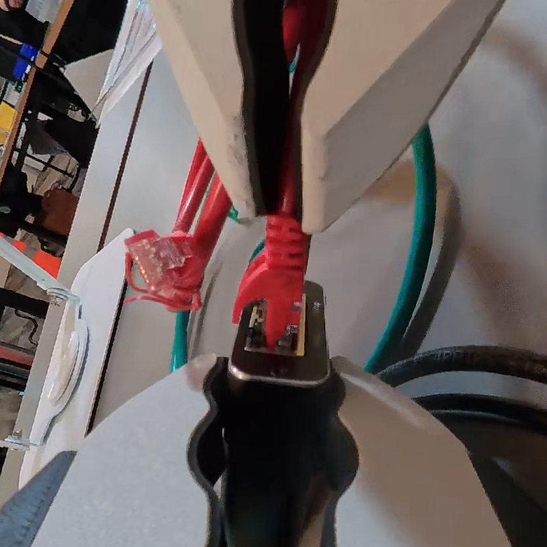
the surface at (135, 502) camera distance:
7.6 centimeters
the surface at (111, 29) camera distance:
251.9 centimeters
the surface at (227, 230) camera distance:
29.5 centimeters
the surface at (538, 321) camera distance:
12.7 centimeters
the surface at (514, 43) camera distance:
17.6 centimeters
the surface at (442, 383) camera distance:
14.0 centimeters
